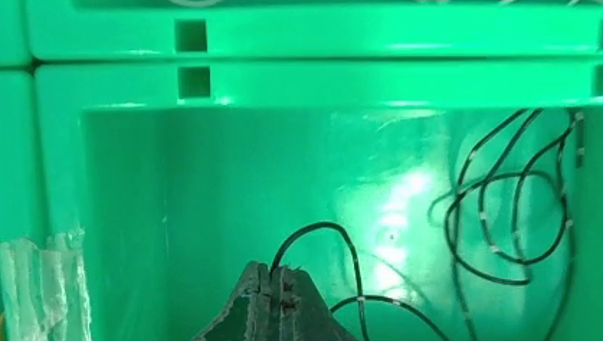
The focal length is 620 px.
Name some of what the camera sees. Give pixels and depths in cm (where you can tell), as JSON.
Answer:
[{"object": "green bin", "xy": [373, 82], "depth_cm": 13.5}, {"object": "black cable", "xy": [356, 268]}]

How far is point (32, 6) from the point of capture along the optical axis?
13.0 cm

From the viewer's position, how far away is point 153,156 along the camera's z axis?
0.197 metres

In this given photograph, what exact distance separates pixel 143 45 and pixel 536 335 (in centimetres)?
17.4

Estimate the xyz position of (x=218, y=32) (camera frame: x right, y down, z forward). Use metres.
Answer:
(-0.018, -0.029, 0.132)

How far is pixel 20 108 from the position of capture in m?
0.133

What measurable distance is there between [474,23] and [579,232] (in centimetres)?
11.3

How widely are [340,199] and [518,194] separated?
62 millimetres

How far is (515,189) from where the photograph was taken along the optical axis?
21.7cm

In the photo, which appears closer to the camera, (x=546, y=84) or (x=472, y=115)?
(x=546, y=84)

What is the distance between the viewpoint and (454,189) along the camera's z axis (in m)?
0.216

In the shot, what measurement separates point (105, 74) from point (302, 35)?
0.043 m

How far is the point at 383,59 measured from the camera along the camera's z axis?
135 millimetres

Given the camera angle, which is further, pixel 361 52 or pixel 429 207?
pixel 429 207

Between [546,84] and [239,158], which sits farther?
[239,158]

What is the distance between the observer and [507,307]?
0.734 ft

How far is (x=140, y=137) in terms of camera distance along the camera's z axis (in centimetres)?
18.2

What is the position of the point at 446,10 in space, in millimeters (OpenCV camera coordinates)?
(30, -33, 131)
